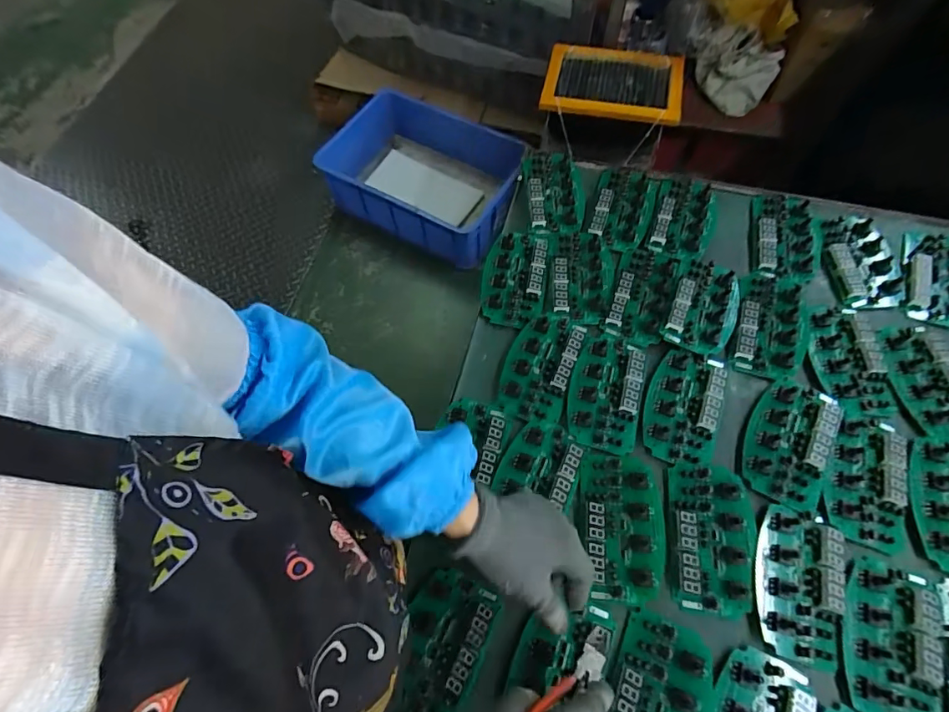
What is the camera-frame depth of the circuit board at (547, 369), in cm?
57.3
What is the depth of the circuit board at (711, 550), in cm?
48.5
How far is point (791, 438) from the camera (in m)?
0.519
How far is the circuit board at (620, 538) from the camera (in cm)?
49.1
